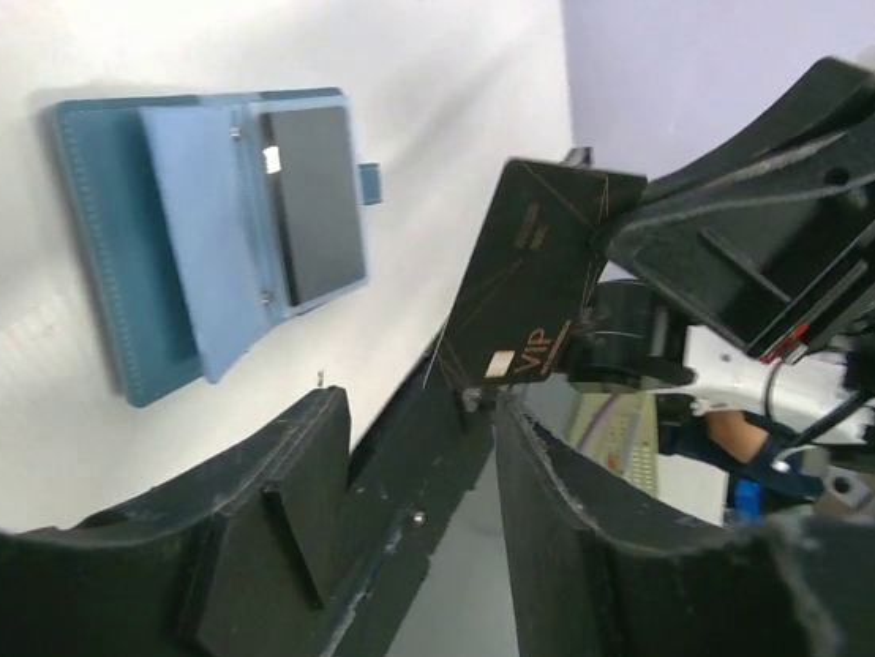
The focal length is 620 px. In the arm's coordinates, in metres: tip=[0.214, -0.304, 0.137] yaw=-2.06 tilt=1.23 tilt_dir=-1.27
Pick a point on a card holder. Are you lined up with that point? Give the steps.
Card holder: at (198, 262)
Spot straight below the gripper: (86, 349)
Gap right in the picture ≈ 0.026 m
Gap up in the picture ≈ 0.028 m
Picture right, in the arm's axes = (cos(yaw), sin(yaw)) = (cos(-2.06), sin(-2.06)) = (-0.470, -0.883)
Picture up, in the arm's axes = (-sin(yaw), cos(yaw)) = (0.883, -0.470)
Move = gap right × picture right + gap up × picture up = 0.026 × (-0.470, -0.883) + 0.028 × (0.883, -0.470) = (0.013, -0.036) m
Goal = tip + move = (0.214, -0.304) + (0.013, -0.036) = (0.227, -0.340) m
Length of the move = √(0.013² + (-0.036)²) = 0.038 m
Lined up (within 0.02 m)? 0.038 ≥ 0.02, so no
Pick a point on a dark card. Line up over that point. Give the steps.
Dark card: at (537, 261)
Spot straight below the gripper: (86, 349)
Gap right in the picture ≈ 0.059 m
Gap up in the picture ≈ 0.030 m
Picture right, in the arm's axes = (cos(yaw), sin(yaw)) = (cos(-2.06), sin(-2.06)) = (-0.470, -0.883)
Picture up, in the arm's axes = (-sin(yaw), cos(yaw)) = (0.883, -0.470)
Move = gap right × picture right + gap up × picture up = 0.059 × (-0.470, -0.883) + 0.030 × (0.883, -0.470) = (-0.001, -0.066) m
Goal = tip + move = (0.214, -0.304) + (-0.001, -0.066) = (0.213, -0.370) m
Length of the move = √((-0.001)² + (-0.066)²) = 0.066 m
Lined up before moving (within 0.02 m)? 0.066 ≥ 0.02, so no
